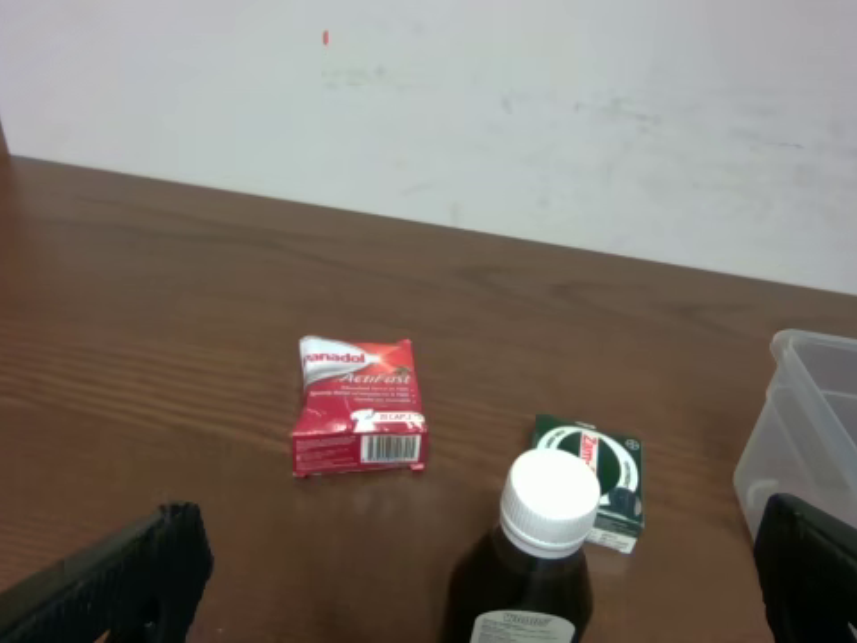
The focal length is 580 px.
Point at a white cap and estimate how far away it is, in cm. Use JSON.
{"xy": [549, 501], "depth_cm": 17.5}
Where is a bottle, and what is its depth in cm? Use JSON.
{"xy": [522, 583], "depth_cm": 18.7}
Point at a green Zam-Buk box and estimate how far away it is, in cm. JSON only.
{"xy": [609, 452], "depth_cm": 31.8}
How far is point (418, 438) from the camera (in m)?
0.312
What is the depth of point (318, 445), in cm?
30.2
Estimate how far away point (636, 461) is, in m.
0.314
